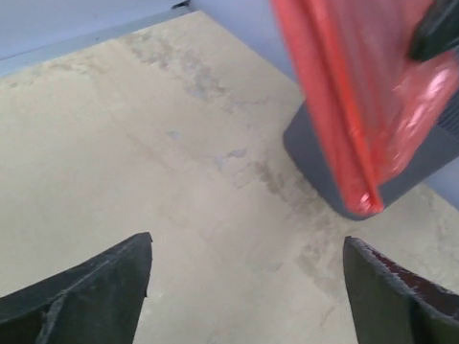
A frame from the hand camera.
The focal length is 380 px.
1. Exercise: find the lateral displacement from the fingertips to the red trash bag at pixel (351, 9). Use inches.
1.4 inches to the right
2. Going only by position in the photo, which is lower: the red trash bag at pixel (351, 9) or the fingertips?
the fingertips
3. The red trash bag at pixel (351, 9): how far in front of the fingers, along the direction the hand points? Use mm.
41 millimetres
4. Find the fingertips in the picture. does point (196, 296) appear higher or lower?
lower
